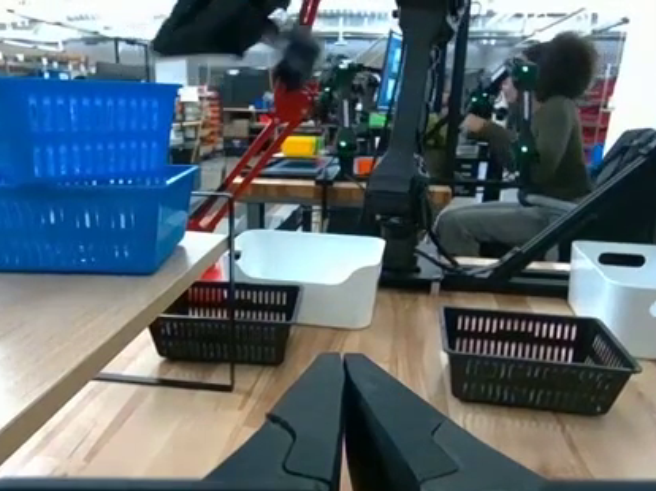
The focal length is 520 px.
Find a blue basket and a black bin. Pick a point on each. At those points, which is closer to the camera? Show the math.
Blue basket: pixel (100, 227), depth: about 33.1 cm
Black bin: pixel (533, 361), depth: about 42.9 cm
Depths: 33.1 < 42.9
Answer: blue basket
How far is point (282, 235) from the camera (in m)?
0.720
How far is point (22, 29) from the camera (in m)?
3.539
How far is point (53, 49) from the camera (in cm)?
361.1
